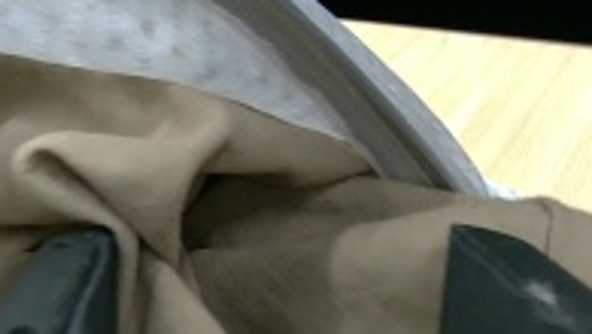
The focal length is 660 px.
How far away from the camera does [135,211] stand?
0.304 feet

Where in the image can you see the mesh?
(40, 1)

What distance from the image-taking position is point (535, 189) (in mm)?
313

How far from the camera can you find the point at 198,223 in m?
0.108

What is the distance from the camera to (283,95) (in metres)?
0.098

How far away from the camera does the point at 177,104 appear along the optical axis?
93mm
